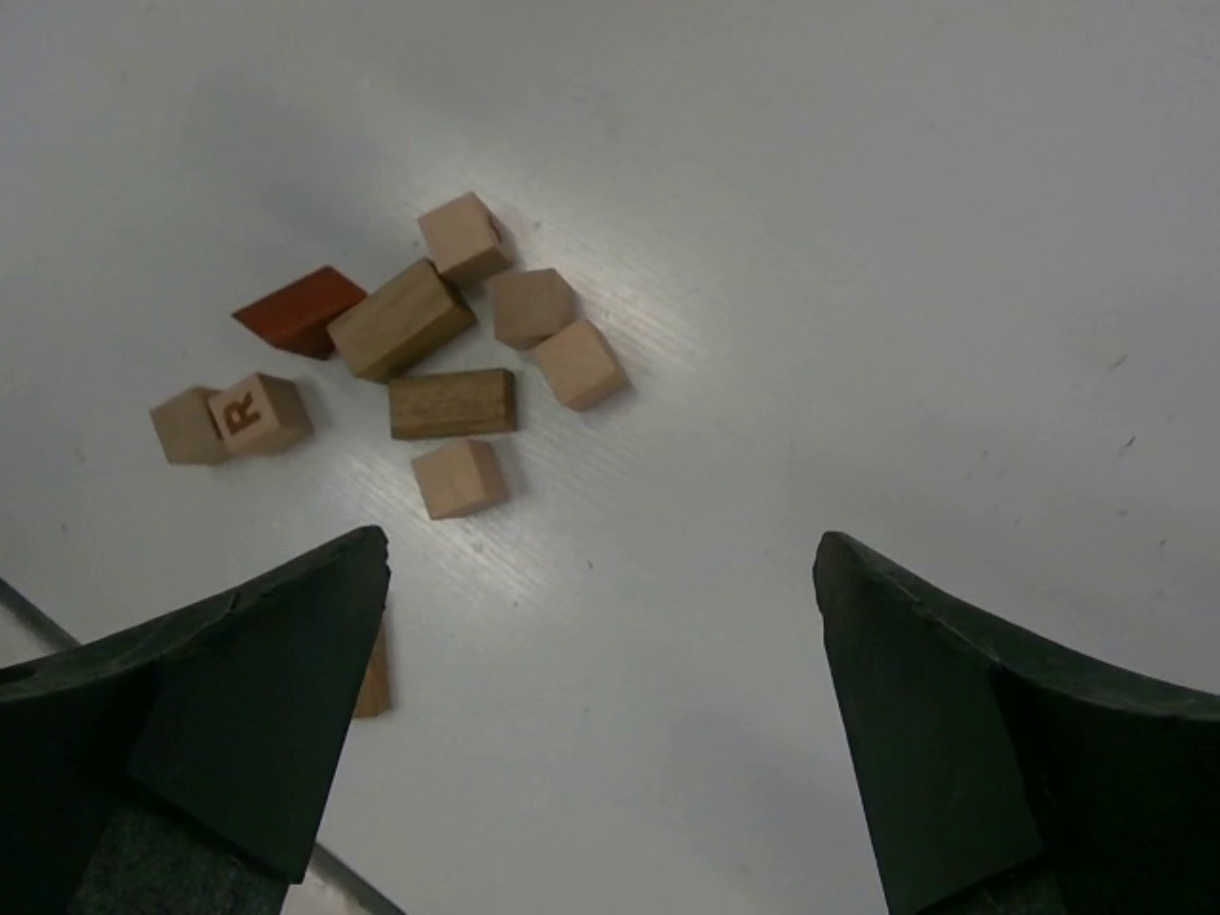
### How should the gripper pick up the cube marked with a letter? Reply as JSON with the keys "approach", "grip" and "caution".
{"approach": "from above, with the fingers lined up with two opposite faces", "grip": "close gently on two free side faces", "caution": "avoid knocking the plain block right beside it"}

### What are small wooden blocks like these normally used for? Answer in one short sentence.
They are normally used as toys for stacking and building.

### Test: the blocks seen at column 452, row 401 width greater than 2 in? True or false?
False

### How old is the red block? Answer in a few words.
Can't tell from the photo.

